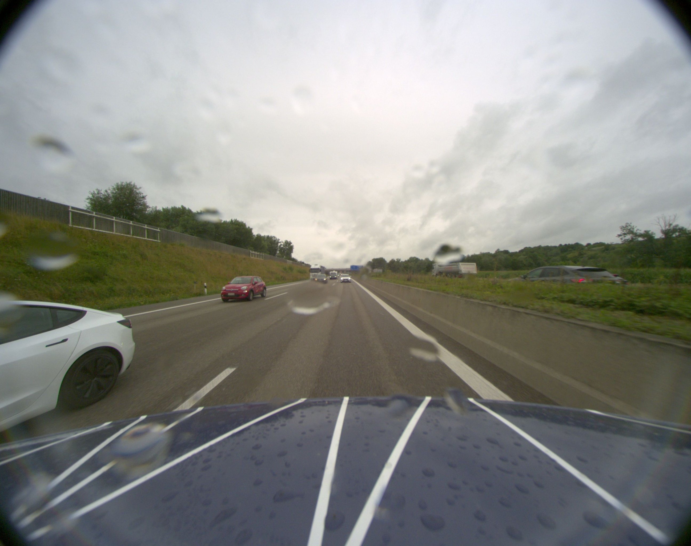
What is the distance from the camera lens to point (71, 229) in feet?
68.5

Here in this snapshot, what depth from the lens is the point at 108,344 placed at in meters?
3.30

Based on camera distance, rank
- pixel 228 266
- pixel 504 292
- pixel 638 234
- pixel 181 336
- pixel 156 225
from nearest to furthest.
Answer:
pixel 181 336
pixel 504 292
pixel 156 225
pixel 228 266
pixel 638 234

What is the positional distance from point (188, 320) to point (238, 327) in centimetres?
334

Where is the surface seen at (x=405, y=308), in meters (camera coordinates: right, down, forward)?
(2.35, 1.32, 9.71)

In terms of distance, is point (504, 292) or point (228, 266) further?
point (228, 266)

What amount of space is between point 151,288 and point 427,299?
22853 mm

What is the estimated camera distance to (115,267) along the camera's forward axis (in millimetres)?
20548

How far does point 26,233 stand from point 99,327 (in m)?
23.5

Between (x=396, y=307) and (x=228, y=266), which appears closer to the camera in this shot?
(x=396, y=307)

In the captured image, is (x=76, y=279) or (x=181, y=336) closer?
(x=181, y=336)

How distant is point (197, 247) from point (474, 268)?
4360cm

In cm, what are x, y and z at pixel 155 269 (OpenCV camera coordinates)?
(-1931, -64, 2446)

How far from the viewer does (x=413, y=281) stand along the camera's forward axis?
16209mm

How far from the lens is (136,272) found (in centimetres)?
2149

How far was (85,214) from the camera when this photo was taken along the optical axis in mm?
23109

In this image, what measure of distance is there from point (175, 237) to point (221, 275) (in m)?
9.45

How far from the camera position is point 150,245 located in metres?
28.2

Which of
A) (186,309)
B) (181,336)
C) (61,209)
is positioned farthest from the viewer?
(61,209)

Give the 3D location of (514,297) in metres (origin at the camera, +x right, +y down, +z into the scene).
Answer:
(4.43, 0.57, 6.41)

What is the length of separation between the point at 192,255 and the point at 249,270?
13648mm

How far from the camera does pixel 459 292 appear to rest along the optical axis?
8.61m

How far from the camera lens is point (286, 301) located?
1518 centimetres
